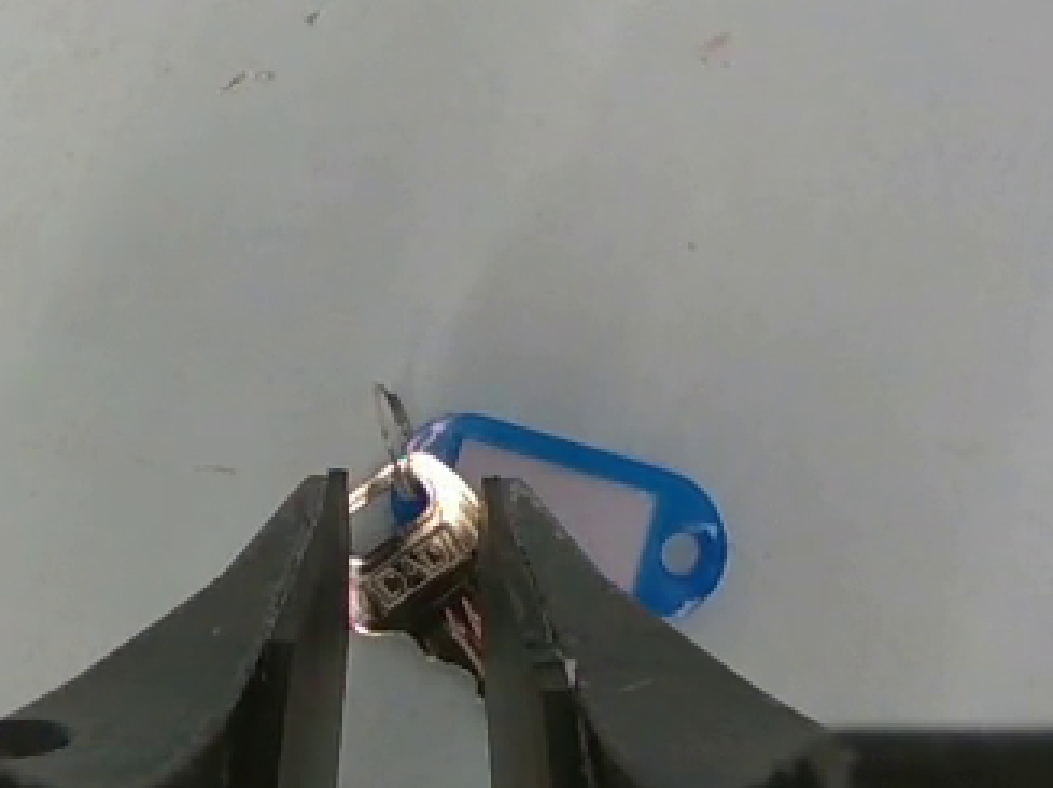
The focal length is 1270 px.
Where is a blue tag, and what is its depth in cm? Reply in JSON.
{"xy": [647, 521], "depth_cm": 18.3}
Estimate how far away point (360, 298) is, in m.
0.192
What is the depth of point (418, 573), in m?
0.180
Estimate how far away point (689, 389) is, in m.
0.189
